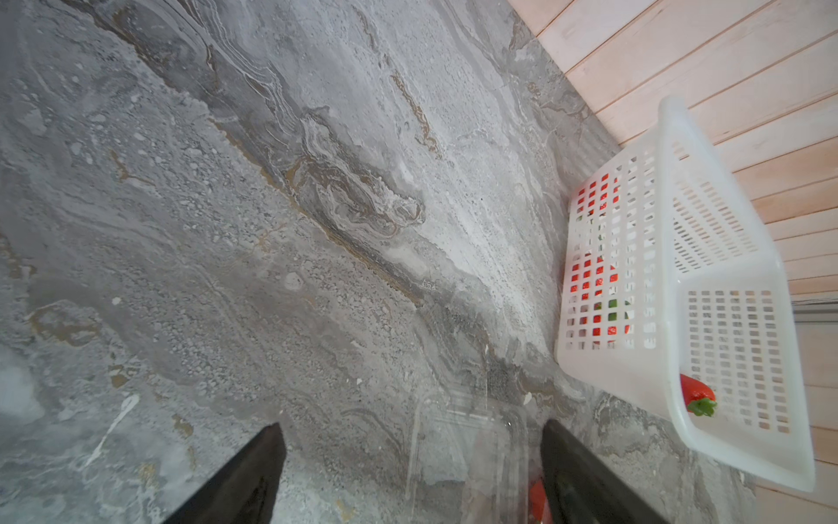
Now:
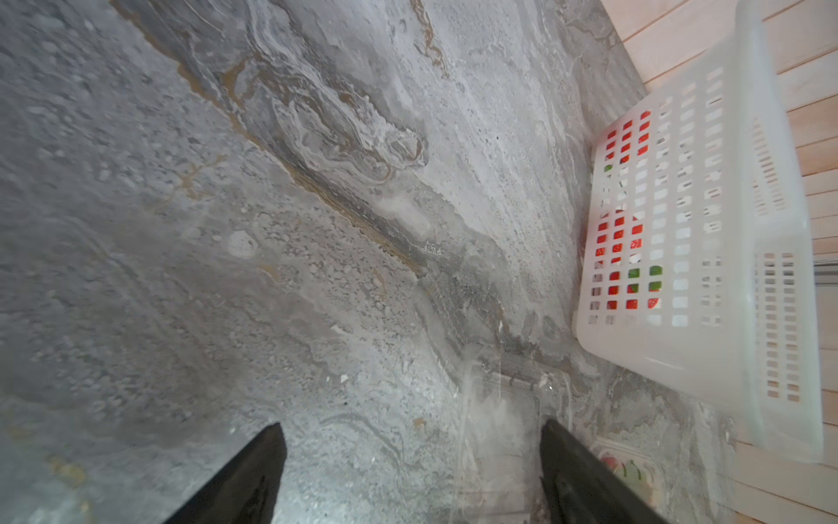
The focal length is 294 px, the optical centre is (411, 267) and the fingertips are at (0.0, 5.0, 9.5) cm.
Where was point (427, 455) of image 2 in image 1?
[423, 451]
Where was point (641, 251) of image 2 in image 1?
[604, 288]
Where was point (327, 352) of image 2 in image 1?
[347, 360]
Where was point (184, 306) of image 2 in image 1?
[256, 322]
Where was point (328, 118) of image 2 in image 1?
[352, 194]
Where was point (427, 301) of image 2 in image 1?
[424, 325]
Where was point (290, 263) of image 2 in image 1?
[324, 294]
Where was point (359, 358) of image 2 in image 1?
[371, 366]
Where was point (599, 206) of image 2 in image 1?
[573, 250]
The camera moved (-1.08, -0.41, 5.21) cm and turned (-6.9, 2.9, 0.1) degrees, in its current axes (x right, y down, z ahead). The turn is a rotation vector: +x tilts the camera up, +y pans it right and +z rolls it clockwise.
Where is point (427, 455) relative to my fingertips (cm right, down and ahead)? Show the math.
Same point in image 1: (423, 451)
Lens distortion: small
With the camera's turn undone = (423, 451) rotated by (6.9, -2.9, -0.1) degrees = (408, 405)
Parallax in y = 405 - 455 = -50 px
Pixels from centre = 405 - 267 = 138 px
Depth = (focal length · move down - pixels from centre · move ahead) / parallax = (294 · (-0.41) - 138 · 5.21) / (-50) = (-120.54 - 718.98) / (-50) = -839.52 / (-50) = 16.8 cm
Right of the camera ≈ 0.9 cm
Down from the camera ≈ 10.0 cm
Offset = (right, down, depth) - fingertips = (0.9, 10.0, 16.8) - (0.0, 5.0, 9.5) = (0.9, 5.0, 7.3) cm
Would the fingertips close on that exact spot? no
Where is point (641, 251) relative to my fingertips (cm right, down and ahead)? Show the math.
Same point in image 1: (604, 288)
Lens distortion: small
With the camera's turn undone = (604, 288) rotated by (6.9, -2.9, -0.1) degrees = (583, 252)
Parallax in x = 583 - 641 = -58 px
Pixels from centre = 583 - 411 = 172 px
Depth = (focal length · move right - pixels from centre · move ahead) / parallax = (294 · (-1.08) - 172 · 5.21) / (-58) = (-317.52 - 896.12) / (-58) = -1213.64 / (-58) = 20.9 cm
Right of the camera = (x - centre x) · depth / focal length = (641 - 411) · 20.9 / 294 = 16.4 cm
Down from the camera = (y - centre y) · depth / focal length = (251 - 267) · 20.9 / 294 = -1.1 cm
Offset = (right, down, depth) - fingertips = (16.4, -1.1, 20.9) - (0.0, 5.0, 9.5) = (16.4, -6.1, 11.4) cm
Would the fingertips close on that exact spot? no
